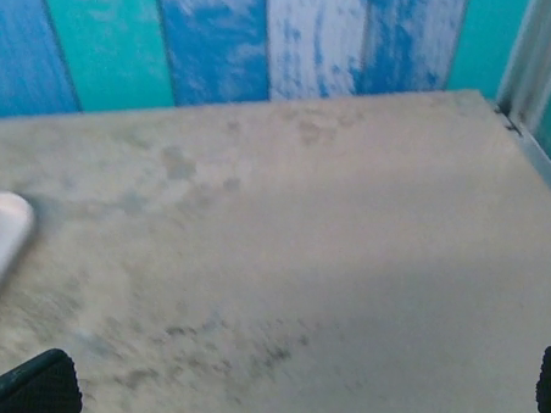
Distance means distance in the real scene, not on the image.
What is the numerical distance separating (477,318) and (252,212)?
176 millimetres

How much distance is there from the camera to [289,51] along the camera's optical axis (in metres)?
0.464

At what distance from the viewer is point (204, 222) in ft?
1.193

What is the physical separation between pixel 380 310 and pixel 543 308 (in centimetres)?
10.8

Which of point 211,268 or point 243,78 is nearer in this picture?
point 211,268

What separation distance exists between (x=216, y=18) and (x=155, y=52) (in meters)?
0.066

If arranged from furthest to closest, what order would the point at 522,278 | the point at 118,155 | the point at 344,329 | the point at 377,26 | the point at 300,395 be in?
the point at 377,26
the point at 118,155
the point at 522,278
the point at 344,329
the point at 300,395

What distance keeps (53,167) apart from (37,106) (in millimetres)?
104

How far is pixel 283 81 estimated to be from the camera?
48.5 cm

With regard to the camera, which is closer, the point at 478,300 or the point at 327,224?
the point at 478,300

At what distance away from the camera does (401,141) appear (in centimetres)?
43.2

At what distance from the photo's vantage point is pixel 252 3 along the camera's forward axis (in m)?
0.431

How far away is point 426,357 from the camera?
0.282 metres

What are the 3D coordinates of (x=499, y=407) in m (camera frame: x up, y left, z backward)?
(-0.113, -0.125, -0.258)

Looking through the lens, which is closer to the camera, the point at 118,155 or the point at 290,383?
the point at 290,383

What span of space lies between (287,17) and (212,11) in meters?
0.068

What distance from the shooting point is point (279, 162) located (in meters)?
0.412

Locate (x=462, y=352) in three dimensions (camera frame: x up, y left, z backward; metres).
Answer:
(-0.089, -0.114, -0.283)

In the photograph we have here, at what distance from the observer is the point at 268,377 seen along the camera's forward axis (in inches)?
10.85

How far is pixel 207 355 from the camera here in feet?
0.941

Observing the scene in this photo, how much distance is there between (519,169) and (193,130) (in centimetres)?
29.3

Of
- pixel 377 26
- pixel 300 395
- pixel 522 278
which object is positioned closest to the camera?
pixel 300 395

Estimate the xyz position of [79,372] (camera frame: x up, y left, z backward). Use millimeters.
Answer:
(-96, 113, -280)
